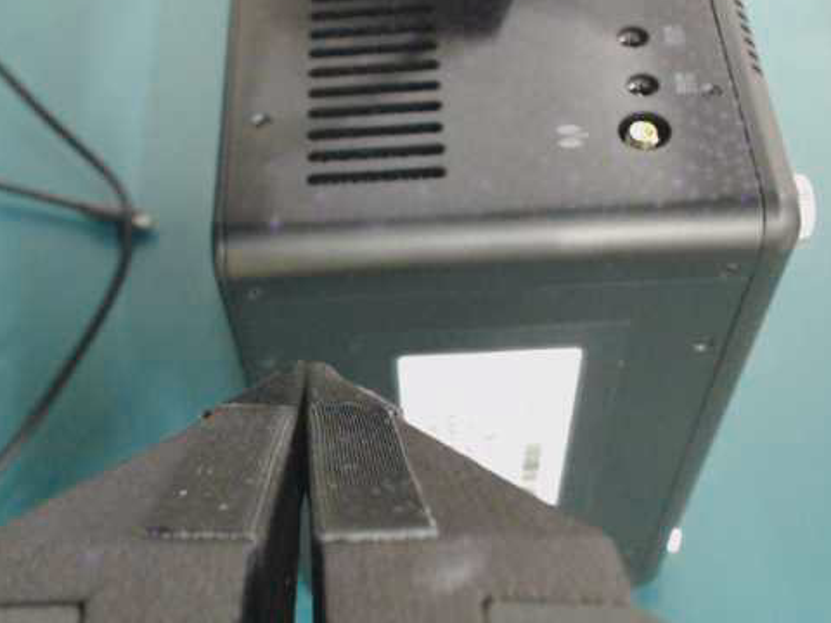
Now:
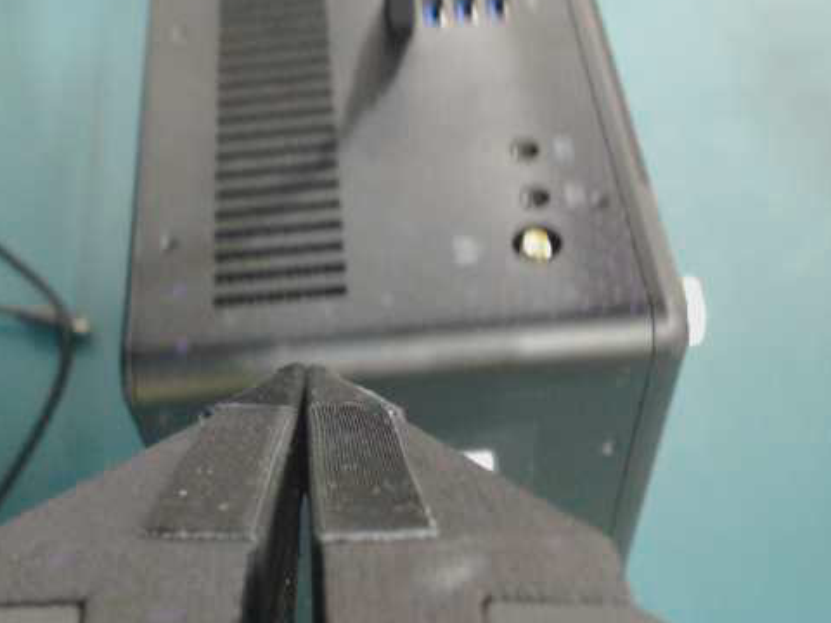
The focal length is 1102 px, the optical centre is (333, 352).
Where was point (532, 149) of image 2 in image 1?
[640, 36]
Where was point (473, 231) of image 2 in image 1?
[577, 116]
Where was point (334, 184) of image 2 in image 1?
[433, 65]
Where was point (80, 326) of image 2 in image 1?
[142, 219]
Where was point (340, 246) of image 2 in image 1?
[438, 128]
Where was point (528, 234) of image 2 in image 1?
[635, 121]
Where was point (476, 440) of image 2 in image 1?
[567, 330]
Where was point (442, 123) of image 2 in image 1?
[546, 7]
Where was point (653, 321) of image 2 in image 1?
[764, 213]
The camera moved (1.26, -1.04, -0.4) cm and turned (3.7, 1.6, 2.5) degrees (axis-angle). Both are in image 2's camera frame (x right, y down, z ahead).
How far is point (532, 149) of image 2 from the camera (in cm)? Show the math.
Match in image 1: (640, 36)
Lens distortion: small
With the camera's turn undone = (640, 36) rotated by (-3.7, -1.6, -2.5) degrees = (590, 102)
Shift in x = 590 − 532 = 58 px
Pixels from centre = 590 − 333 = 257 px
Depth = (focal length × move right − pixels from centre × move ahead) ÷ shift = (1102 × 1.26 − 257 × (-0.4)) ÷ 58 = (1388.52 − (-102.8)) ÷ 58 = 1491.32 ÷ 58 = 25.7 cm
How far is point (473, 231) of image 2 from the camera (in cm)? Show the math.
Match in image 1: (577, 116)
Lens distortion: small
With the camera's turn undone = (577, 116) rotated by (-3.7, -1.6, -2.5) degrees = (533, 181)
Shift in x = 533 − 473 = 60 px
Pixels from centre = 533 − 333 = 200 px
Depth = (focal length × move right − pixels from centre × move ahead) ÷ shift = (1102 × 1.26 − 200 × (-0.4)) ÷ 60 = (1388.52 − (-80)) ÷ 60 = 1468.52 ÷ 60 = 24.5 cm
